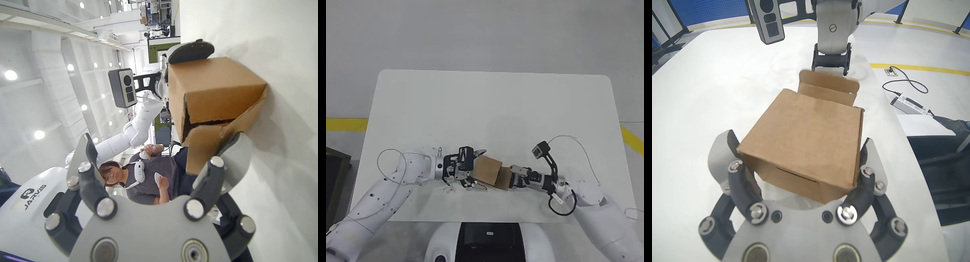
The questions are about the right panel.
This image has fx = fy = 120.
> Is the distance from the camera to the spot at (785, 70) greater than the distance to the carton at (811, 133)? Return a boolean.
True
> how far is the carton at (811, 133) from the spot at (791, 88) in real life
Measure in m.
0.182 m.
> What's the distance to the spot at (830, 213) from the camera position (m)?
0.062 m.
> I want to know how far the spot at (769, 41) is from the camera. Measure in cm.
17.3 cm.
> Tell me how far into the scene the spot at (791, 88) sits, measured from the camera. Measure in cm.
24.8 cm.
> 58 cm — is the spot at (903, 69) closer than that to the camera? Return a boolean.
False
